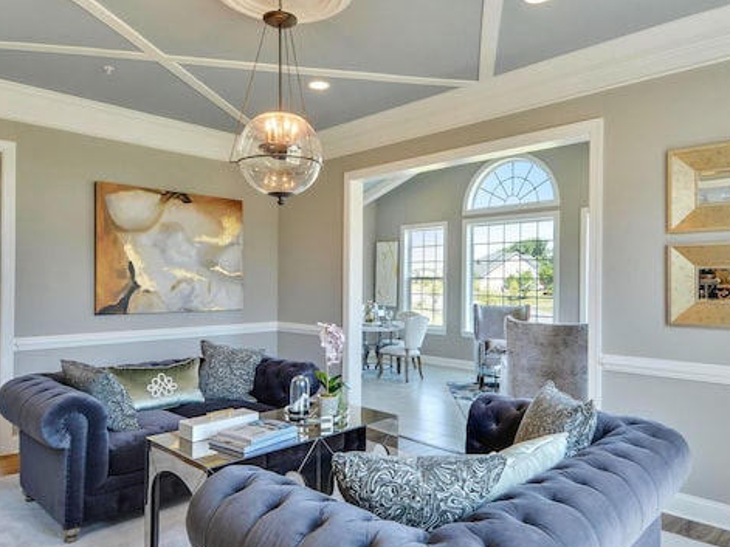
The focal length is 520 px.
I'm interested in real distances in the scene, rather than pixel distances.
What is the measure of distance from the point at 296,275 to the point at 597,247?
125 inches

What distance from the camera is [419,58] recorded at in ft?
11.3

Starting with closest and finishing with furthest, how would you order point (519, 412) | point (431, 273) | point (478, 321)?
point (519, 412), point (478, 321), point (431, 273)

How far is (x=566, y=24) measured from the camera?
301cm

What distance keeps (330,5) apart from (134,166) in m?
2.82

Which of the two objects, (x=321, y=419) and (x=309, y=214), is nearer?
(x=321, y=419)

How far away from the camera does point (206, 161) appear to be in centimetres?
525

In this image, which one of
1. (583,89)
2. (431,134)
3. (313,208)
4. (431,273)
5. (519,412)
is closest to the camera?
(519,412)

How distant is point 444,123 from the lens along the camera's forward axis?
4320 mm

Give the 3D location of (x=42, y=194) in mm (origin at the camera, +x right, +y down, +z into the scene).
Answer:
(-2638, -646, 4192)

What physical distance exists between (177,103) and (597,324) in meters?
3.73

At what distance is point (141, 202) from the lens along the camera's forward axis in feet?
15.4

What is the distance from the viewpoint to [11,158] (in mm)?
4040

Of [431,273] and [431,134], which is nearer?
[431,134]

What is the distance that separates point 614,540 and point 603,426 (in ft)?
3.08

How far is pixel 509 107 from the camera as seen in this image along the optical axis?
3885mm

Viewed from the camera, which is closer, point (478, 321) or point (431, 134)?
point (431, 134)

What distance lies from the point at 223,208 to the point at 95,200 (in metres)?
1.23

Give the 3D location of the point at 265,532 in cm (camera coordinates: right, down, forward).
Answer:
(-24, 63, 125)

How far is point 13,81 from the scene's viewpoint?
3919 mm

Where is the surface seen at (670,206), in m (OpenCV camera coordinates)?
(1.83, -0.40, 3.14)

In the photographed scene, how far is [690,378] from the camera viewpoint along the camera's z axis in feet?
10.1

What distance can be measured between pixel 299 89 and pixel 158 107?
137 centimetres
